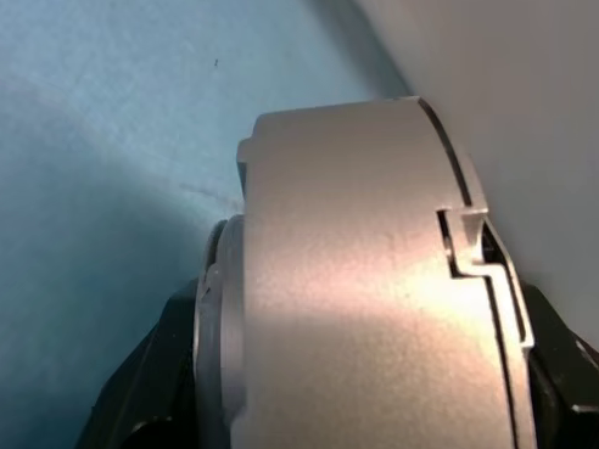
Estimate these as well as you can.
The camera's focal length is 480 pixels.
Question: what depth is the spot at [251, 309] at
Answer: around 62 mm

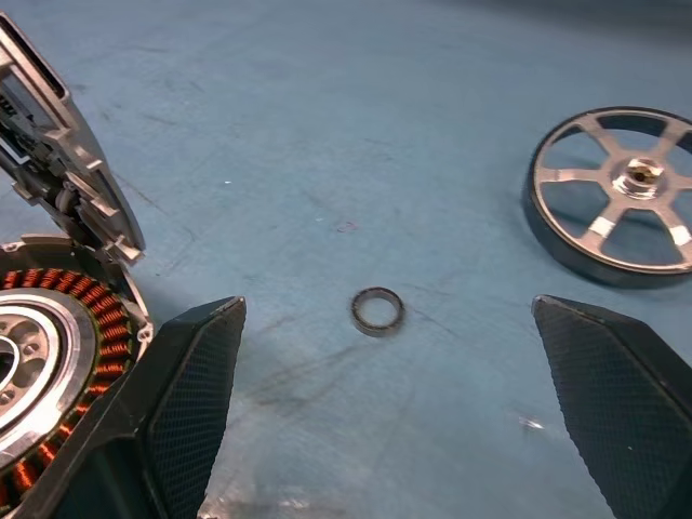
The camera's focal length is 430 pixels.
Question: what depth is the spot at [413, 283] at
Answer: around 175 mm

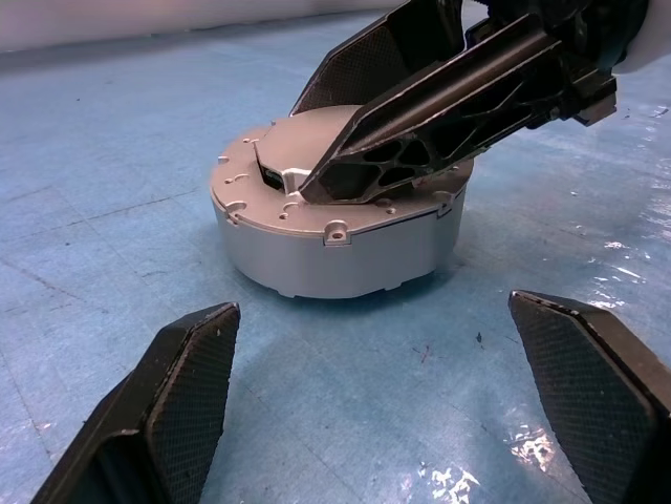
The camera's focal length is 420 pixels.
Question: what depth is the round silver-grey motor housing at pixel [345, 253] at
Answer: around 122 mm

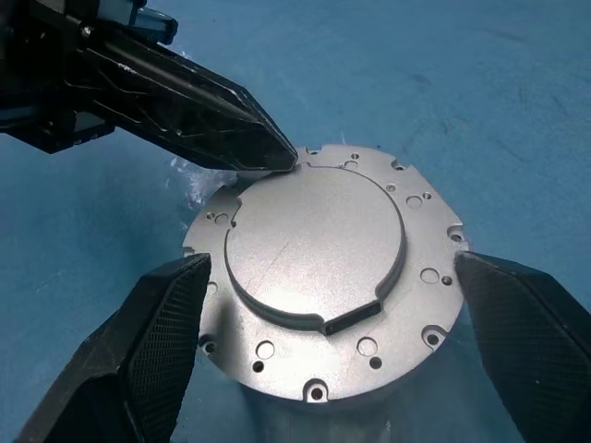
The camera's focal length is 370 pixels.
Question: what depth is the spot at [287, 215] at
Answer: around 115 mm

